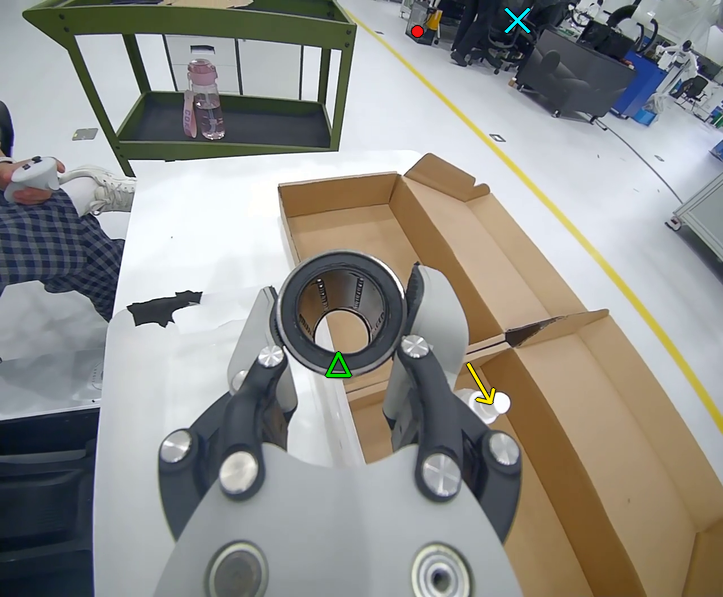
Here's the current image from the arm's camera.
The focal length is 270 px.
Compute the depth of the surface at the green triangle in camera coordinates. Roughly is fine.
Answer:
0.1 meters
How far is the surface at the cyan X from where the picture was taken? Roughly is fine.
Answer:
2.9 meters
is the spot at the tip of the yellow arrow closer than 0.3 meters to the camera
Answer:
yes
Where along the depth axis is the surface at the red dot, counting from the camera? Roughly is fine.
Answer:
3.6 meters
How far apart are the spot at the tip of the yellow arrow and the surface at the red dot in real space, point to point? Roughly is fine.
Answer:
5.1 meters
